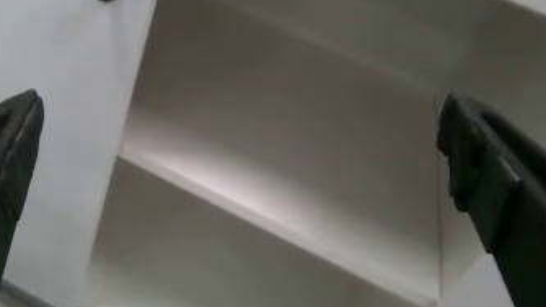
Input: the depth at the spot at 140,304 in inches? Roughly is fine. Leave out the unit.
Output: 29
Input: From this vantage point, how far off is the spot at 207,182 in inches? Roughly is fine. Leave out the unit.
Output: 22
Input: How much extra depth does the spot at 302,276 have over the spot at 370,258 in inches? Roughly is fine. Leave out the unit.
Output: 11
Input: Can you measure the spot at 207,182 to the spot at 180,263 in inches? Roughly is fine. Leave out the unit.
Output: 11
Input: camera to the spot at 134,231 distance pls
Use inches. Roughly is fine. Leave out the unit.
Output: 32
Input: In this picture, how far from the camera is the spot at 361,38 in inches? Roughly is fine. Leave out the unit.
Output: 35
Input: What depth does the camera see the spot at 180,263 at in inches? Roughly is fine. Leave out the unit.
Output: 31
